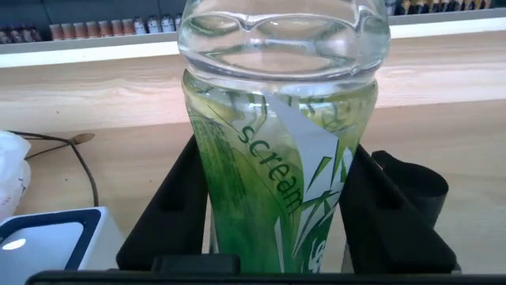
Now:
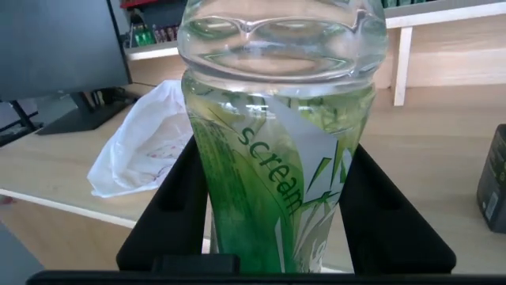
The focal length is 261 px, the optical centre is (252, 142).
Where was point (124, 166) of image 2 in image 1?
out of view
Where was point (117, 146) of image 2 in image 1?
out of view
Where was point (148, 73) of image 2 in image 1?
out of view
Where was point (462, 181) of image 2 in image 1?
[332, 260]
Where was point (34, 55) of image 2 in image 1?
out of view
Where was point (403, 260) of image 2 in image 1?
on the gripper
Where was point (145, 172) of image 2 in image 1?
out of view
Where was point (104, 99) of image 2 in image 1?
out of view
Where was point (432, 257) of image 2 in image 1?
on the gripper
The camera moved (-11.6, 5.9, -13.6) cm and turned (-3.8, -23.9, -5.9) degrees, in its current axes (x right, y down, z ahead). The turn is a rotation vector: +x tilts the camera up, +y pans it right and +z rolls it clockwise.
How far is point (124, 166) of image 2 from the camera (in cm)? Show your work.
In image 1: out of view, so can't triangulate
Depth ≈ 50.0 cm
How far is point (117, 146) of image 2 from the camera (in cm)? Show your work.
In image 1: out of view, so can't triangulate
Depth ≈ 51.7 cm
